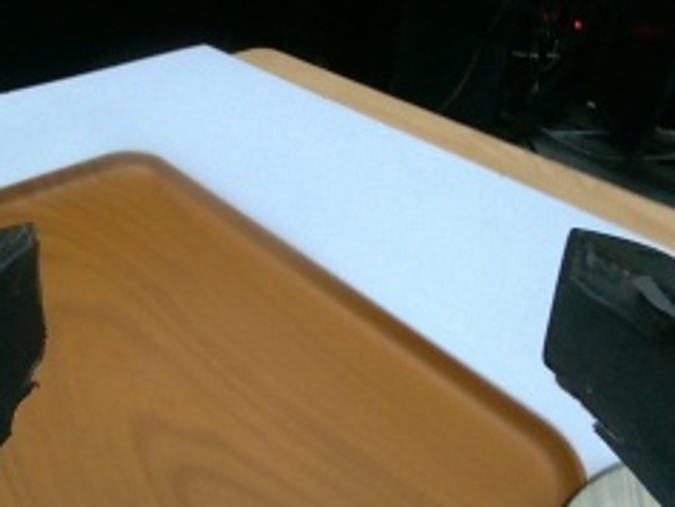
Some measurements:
Seen from the camera, the surface at (89,414) lies at a depth of 28 centimetres.
How much farther the surface at (650,49) is than the surface at (662,348) from the camera: 191 centimetres.
Between the surface at (115,232) and the surface at (320,183), the nearer to the camera turns out to be the surface at (115,232).
The distance between the camera and the surface at (209,431) comes out to 28 centimetres.
In camera coordinates, the surface at (172,465) has a depth of 27 centimetres.
